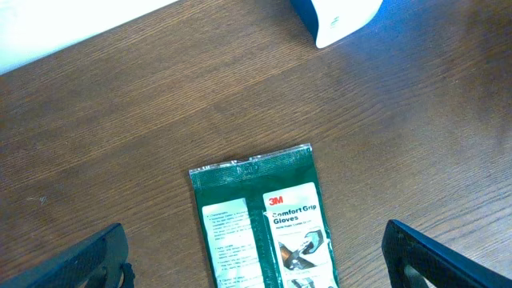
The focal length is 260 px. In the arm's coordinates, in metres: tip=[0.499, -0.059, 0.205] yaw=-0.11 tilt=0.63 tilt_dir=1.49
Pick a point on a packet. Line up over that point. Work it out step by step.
Packet: at (266, 229)
Spot straight below the gripper: (259, 205)
Error right in the image ≈ 0.008 m
Error up in the image ≈ -0.025 m
Image right, in the arm's axes = (cos(yaw), sin(yaw)) = (cos(-0.11), sin(-0.11)) = (0.994, -0.110)
Image up, in the arm's axes = (-sin(yaw), cos(yaw)) = (0.110, 0.994)
Move = error right × image right + error up × image up = 0.008 × (0.994, -0.110) + (-0.025) × (0.110, 0.994) = (0.005, -0.026) m
Target = tip + move = (0.499, -0.059) + (0.005, -0.026) = (0.504, -0.085) m
Length of the move = √(0.005² + (-0.026)²) = 0.026 m
Lined up to begin with (within 0.02 m)? 0.026 ≥ 0.02, so no
